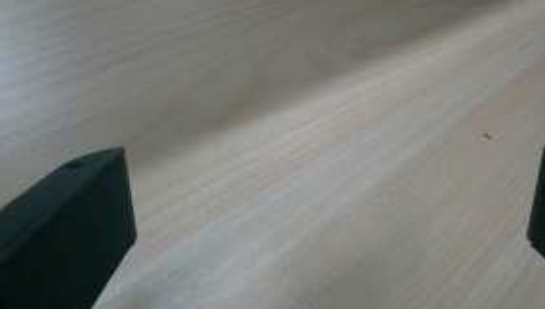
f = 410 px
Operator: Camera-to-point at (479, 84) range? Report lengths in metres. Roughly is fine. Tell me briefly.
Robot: The point at (479, 84) sits about 0.20 metres away.
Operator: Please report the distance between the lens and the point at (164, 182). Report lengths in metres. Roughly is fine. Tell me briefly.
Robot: Estimated at 0.13 metres.
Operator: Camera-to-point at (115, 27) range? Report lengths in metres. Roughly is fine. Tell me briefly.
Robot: The point at (115, 27) sits about 0.18 metres away.
